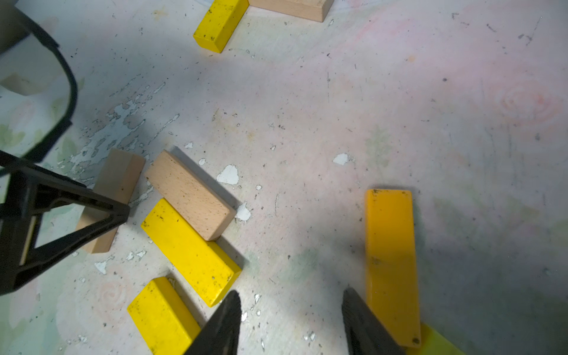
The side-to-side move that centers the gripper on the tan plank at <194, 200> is 7.9 cm left.
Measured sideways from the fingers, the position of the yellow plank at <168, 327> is 8.8 cm left.
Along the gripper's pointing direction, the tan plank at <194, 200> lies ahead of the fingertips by 8.1 cm.
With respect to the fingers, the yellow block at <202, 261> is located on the left.
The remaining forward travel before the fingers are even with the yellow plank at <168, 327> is 2.4 cm.
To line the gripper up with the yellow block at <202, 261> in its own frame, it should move 6.6 cm left and 3.2 cm down.
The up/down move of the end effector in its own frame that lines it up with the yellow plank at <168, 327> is 6.7 cm down.
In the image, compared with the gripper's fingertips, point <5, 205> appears higher.
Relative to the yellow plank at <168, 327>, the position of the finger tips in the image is higher.
